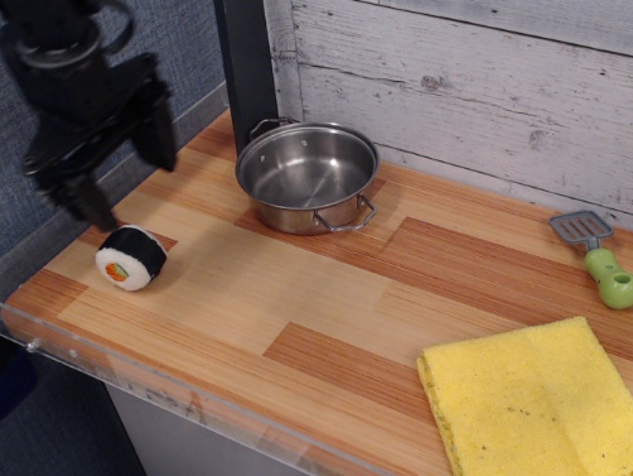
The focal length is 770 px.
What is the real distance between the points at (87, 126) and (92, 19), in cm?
5.4
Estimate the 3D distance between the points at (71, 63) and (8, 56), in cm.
4.4
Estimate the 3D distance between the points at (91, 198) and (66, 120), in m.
0.043
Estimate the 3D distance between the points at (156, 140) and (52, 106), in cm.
6.7
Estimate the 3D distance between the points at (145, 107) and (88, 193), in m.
0.062
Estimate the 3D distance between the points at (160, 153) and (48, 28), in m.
0.115
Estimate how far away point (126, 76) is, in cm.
42.8
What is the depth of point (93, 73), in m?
0.389
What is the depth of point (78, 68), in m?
0.379
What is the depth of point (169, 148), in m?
0.463
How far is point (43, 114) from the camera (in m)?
0.411
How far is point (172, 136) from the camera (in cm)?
46.0
